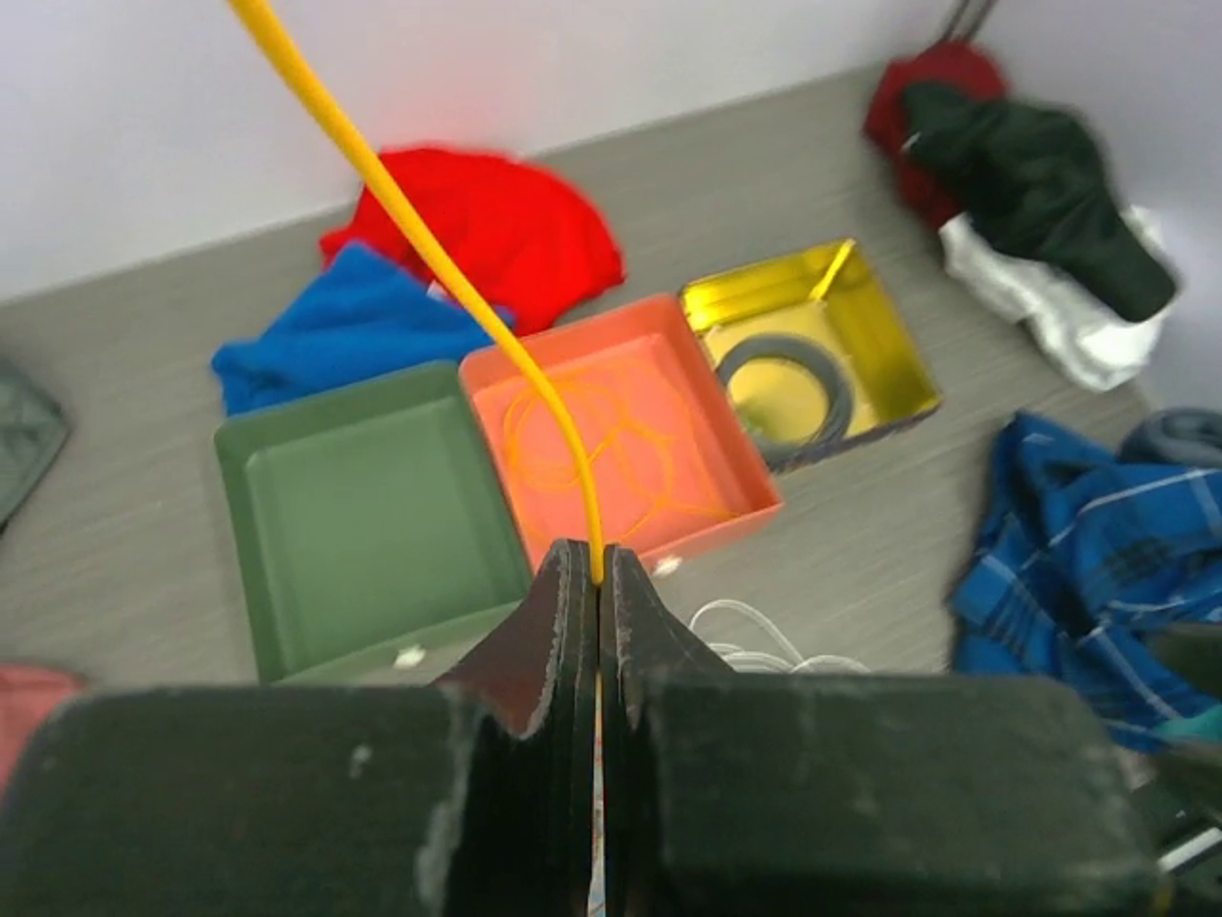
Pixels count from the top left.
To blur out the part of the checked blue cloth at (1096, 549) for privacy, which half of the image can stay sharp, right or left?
left
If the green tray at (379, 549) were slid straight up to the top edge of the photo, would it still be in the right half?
no
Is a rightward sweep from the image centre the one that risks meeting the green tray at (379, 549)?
no
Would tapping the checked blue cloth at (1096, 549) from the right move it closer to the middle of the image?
yes
